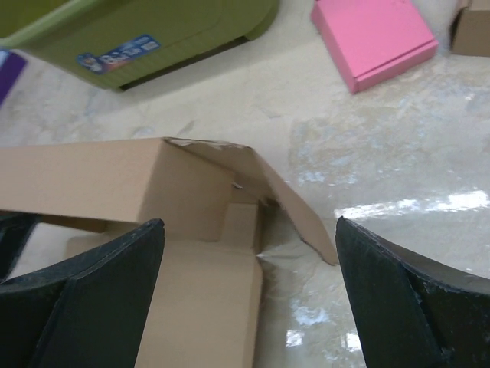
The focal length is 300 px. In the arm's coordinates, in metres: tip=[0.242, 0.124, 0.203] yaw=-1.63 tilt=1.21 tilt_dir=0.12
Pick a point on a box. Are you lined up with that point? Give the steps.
Box: at (208, 188)
Where the gripper would land if lowered straight down: (317, 248)
Gap right in the image ≈ -0.062 m
Gap up in the image ≈ 0.041 m
Image right, in the arm's axes = (cos(yaw), sin(yaw)) = (cos(-1.63), sin(-1.63)) = (-0.059, -0.998)
Image up, in the arm's axes = (-sin(yaw), cos(yaw)) = (0.998, -0.059)
Move = gap right × image right + gap up × image up = -0.062 × (-0.059, -0.998) + 0.041 × (0.998, -0.059) = (0.045, 0.059) m
Goal = tip + move = (0.242, 0.124) + (0.045, 0.059) = (0.287, 0.183) m
Length of the move = √(0.045² + 0.059²) = 0.074 m
Lined up (within 0.02 m)? 0.074 ≥ 0.02, so no
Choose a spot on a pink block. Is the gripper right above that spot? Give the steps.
Pink block: at (377, 38)
Where the gripper would land if lowered straight down: (317, 248)
Gap right in the image ≈ 0.073 m
Gap up in the image ≈ 0.214 m
Image right, in the arm's axes = (cos(yaw), sin(yaw)) = (cos(-1.63), sin(-1.63)) = (-0.059, -0.998)
Image up, in the arm's axes = (-sin(yaw), cos(yaw)) = (0.998, -0.059)
Move = gap right × image right + gap up × image up = 0.073 × (-0.059, -0.998) + 0.214 × (0.998, -0.059) = (0.209, -0.085) m
Goal = tip + move = (0.242, 0.124) + (0.209, -0.085) = (0.451, 0.039) m
Length of the move = √(0.209² + (-0.085)²) = 0.226 m
Lined up (within 0.02 m)? 0.226 ≥ 0.02, so no
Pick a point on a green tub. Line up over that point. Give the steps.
Green tub: at (111, 42)
Where the gripper would land if lowered straight down: (317, 248)
Gap right in the image ≈ -0.228 m
Gap up in the image ≈ 0.259 m
Image right, in the arm's axes = (cos(yaw), sin(yaw)) = (cos(-1.63), sin(-1.63)) = (-0.059, -0.998)
Image up, in the arm's axes = (-sin(yaw), cos(yaw)) = (0.998, -0.059)
Move = gap right × image right + gap up × image up = -0.228 × (-0.059, -0.998) + 0.259 × (0.998, -0.059) = (0.272, 0.212) m
Goal = tip + move = (0.242, 0.124) + (0.272, 0.212) = (0.514, 0.336) m
Length of the move = √(0.272² + 0.212²) = 0.345 m
Lined up already (within 0.02 m)? 0.345 ≥ 0.02, so no
